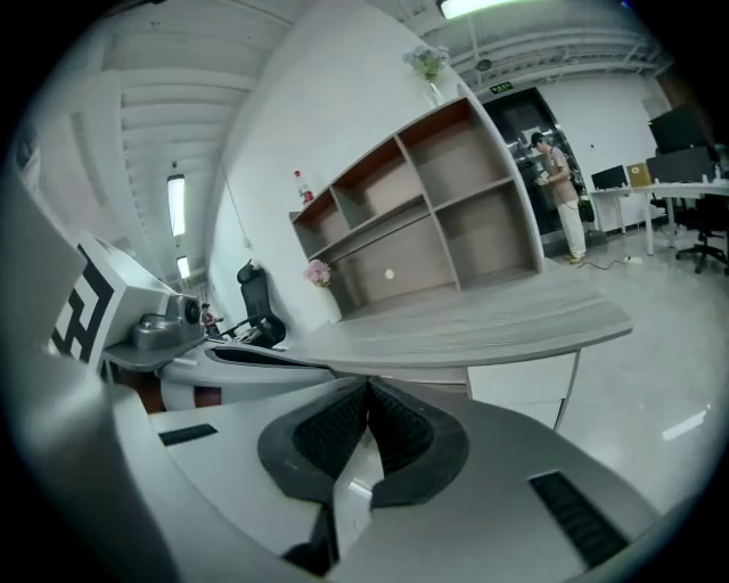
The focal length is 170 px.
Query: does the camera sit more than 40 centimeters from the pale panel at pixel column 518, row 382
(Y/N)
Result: N
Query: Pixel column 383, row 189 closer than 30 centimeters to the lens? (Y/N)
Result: N
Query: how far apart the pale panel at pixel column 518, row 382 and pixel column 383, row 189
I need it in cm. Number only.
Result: 74.8
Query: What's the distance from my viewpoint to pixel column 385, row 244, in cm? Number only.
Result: 73.0
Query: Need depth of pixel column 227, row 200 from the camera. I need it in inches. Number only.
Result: 59.1
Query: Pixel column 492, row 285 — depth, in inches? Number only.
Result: 17.5
